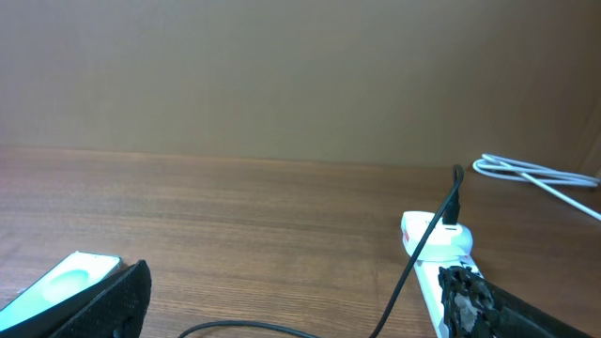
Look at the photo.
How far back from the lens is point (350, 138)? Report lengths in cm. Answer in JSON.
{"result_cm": 62.6}
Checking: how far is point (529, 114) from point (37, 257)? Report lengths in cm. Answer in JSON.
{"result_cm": 81.7}
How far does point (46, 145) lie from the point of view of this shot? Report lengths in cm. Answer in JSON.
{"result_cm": 68.4}
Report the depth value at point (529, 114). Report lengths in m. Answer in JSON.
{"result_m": 0.578}
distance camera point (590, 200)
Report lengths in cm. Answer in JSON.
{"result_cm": 52.7}
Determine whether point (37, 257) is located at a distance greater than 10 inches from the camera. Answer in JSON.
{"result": true}
